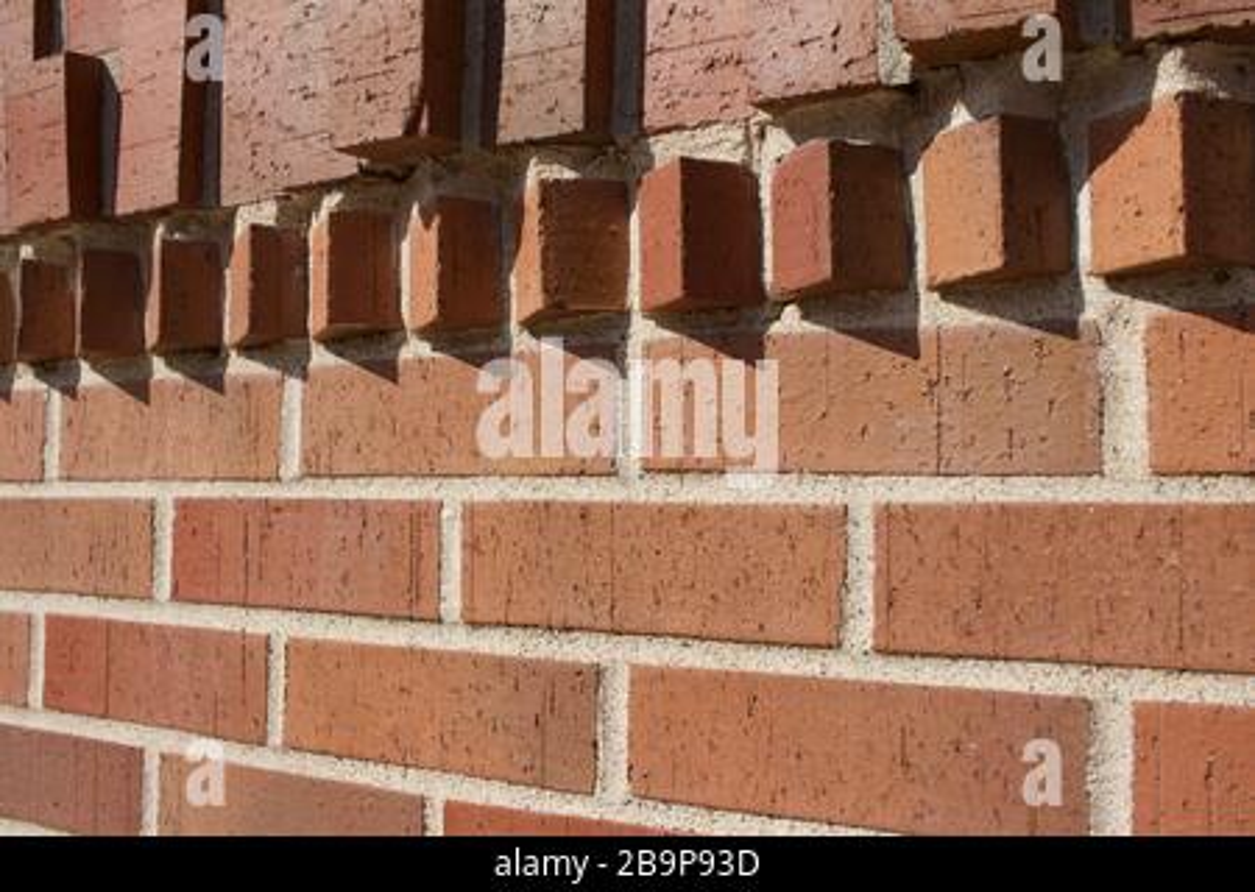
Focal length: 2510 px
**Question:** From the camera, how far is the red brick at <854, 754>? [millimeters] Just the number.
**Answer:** 955

